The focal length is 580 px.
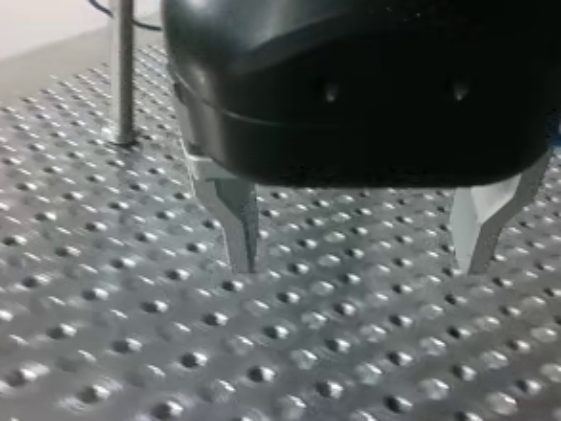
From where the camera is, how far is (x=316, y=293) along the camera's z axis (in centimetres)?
20.6

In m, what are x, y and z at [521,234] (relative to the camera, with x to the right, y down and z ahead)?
(0.113, 0.011, 0.268)

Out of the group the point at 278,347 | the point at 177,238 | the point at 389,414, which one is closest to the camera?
the point at 389,414

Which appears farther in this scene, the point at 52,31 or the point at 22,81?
the point at 52,31

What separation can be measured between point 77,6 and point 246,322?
121.8cm

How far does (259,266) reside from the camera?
0.22m

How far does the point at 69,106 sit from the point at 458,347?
26.3 centimetres

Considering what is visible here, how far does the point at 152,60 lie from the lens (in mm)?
462

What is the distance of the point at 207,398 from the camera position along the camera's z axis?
0.16 meters

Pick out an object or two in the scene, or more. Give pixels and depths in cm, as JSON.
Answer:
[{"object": "perforated metal table", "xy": [286, 364], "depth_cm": 17.1}]

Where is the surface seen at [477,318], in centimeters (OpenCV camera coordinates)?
(7.1, 3.9, 20.4)

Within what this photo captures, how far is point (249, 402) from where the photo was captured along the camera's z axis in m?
0.16

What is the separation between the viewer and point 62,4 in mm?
1247

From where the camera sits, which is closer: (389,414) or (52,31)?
(389,414)

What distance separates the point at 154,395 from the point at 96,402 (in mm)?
14

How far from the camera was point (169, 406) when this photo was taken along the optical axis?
0.15m

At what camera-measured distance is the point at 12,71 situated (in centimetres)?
39.2

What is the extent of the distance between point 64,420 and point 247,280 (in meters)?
0.08
